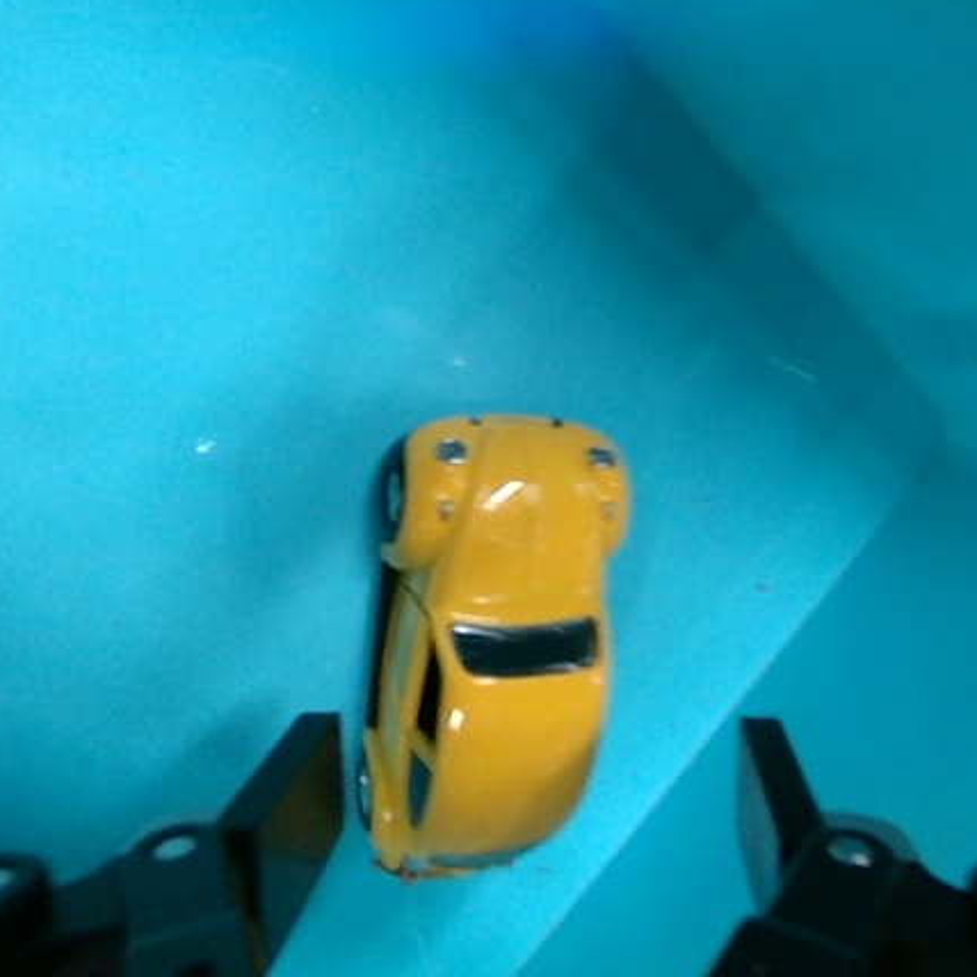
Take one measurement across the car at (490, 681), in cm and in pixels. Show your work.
Actual span ≈ 8.7 cm
Edge pixels: (475, 871), (511, 416)
Apparent span = √((511 − 475)² + (871 − 416)²) = 456 px
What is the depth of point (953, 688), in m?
0.220
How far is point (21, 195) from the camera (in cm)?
14.7
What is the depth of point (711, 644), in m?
0.245
